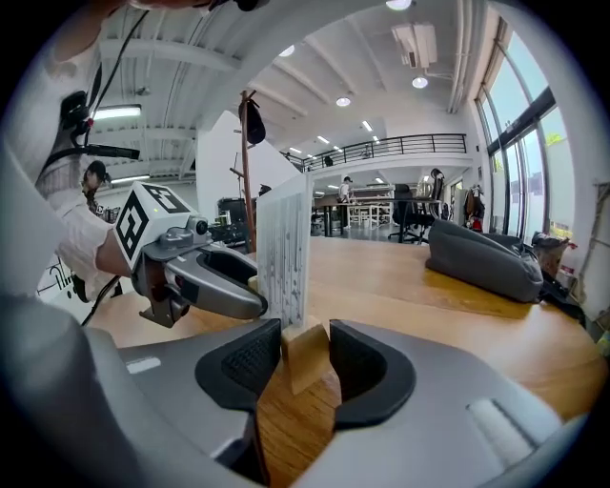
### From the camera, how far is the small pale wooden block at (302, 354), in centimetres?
8.7 centimetres

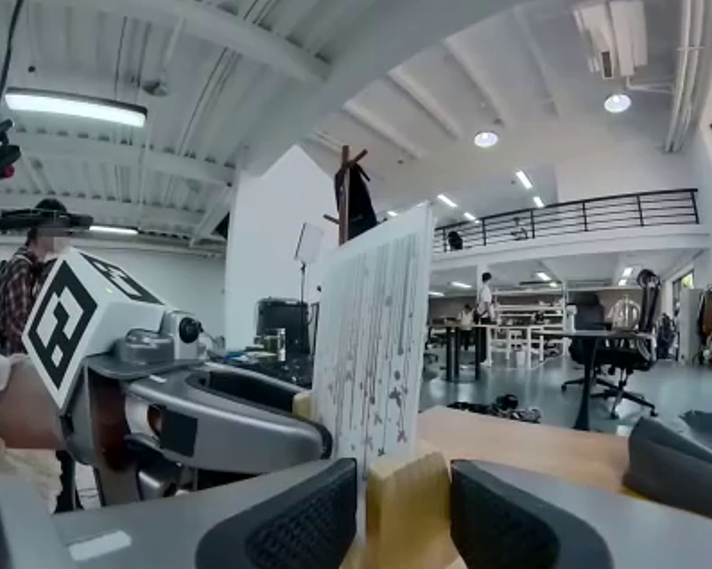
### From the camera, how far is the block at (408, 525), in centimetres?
7.4 centimetres

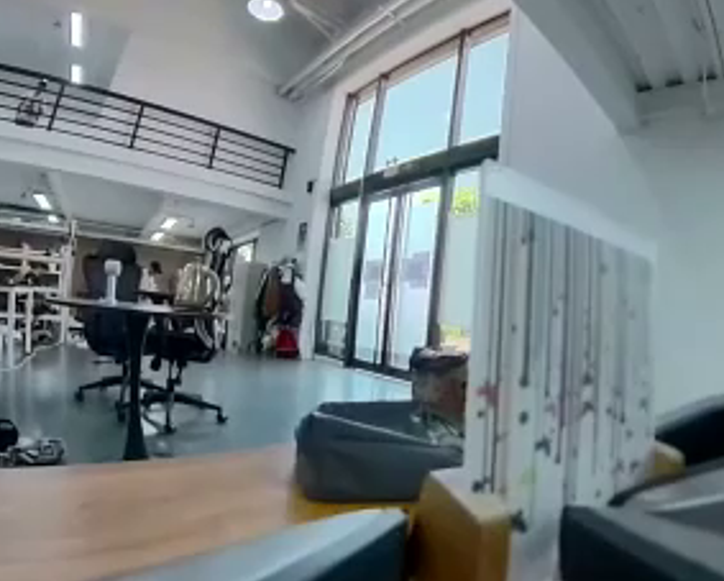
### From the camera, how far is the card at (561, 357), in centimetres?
9.0 centimetres

